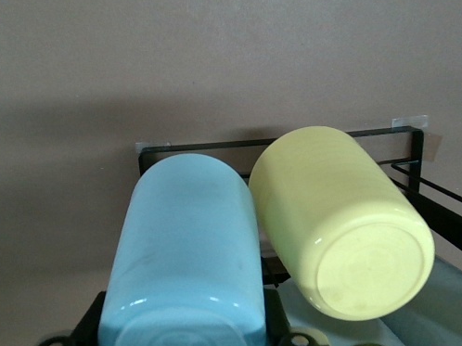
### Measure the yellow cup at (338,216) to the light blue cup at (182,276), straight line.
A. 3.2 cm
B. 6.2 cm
B. 6.2 cm

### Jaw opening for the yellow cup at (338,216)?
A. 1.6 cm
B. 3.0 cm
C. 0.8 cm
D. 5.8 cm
D. 5.8 cm

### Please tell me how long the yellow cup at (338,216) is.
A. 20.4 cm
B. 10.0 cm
B. 10.0 cm

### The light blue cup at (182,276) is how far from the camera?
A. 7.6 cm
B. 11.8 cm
B. 11.8 cm

